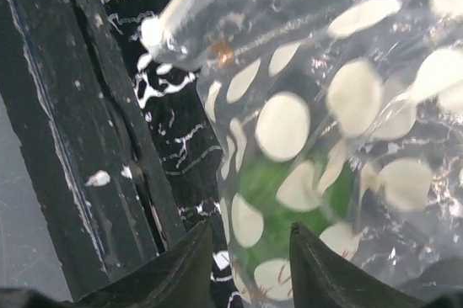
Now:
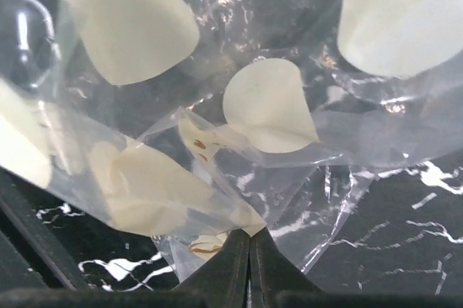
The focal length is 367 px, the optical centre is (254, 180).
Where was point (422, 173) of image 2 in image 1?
[450, 207]
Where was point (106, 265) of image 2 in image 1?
[215, 256]
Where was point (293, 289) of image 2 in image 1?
on the gripper
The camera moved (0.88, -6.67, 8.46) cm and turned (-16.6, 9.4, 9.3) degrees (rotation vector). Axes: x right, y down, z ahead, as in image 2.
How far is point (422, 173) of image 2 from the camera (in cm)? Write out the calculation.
In image 1: (450, 207)
Lens distortion: small
Without the rotation = (450, 207) rotated by (16.6, -9.4, -9.3) degrees = (376, 75)
Parallax in y = 75 - 173 = -98 px
Pixels from centre = 75 - 180 = -105 px
Depth = (focal length * move down - pixels from centre * move ahead) / parallax = (367 * (-6.67) - (-105) * 8.46) / (-98) = (-2447.89 - (-888.3)) / (-98) = -1559.59 / (-98) = 15.9 cm
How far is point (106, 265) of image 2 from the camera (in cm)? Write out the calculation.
In image 1: (215, 256)
Lens distortion: small
Without the rotation = (215, 256) rotated by (16.6, -9.4, -9.3) degrees = (158, 160)
Parallax in y = 160 - 265 = -105 px
Pixels from centre = 160 - 180 = -20 px
Depth = (focal length * move down - pixels from centre * move ahead) / parallax = (367 * (-6.67) - (-20) * 8.46) / (-105) = (-2447.89 - (-169.2)) / (-105) = -2278.69 / (-105) = 21.7 cm
